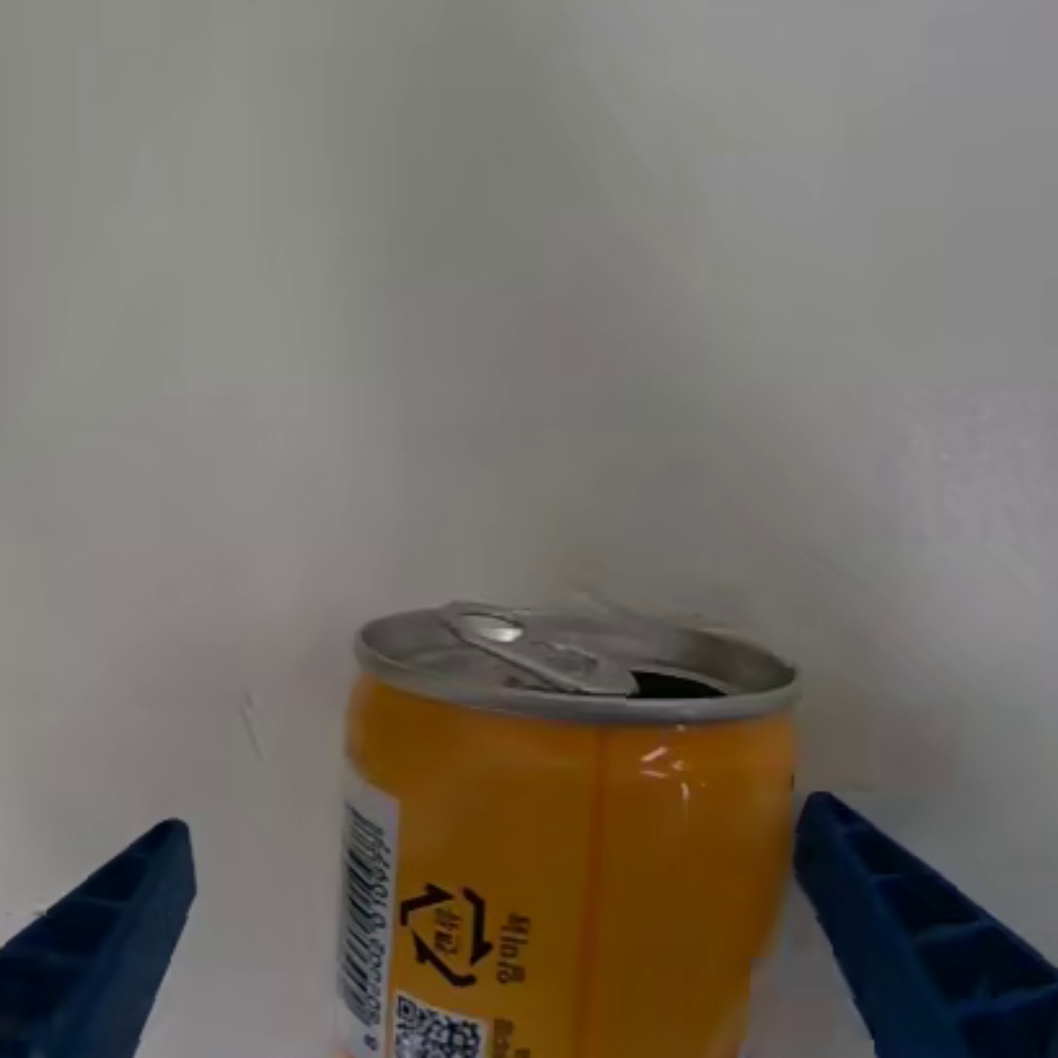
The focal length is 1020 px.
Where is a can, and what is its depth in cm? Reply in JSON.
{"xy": [560, 901], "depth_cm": 9.5}
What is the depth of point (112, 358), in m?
0.16
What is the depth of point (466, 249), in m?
0.15
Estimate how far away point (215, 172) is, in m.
0.15
